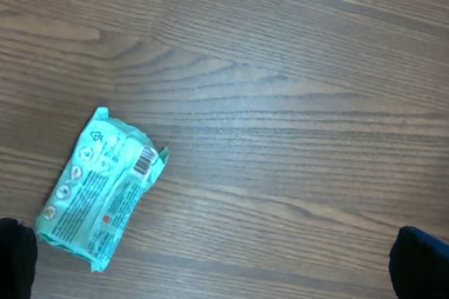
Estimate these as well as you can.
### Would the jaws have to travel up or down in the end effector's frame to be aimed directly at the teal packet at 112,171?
down

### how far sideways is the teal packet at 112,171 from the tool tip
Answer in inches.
left by 3.3

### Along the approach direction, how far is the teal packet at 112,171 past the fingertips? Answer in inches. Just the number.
8.0

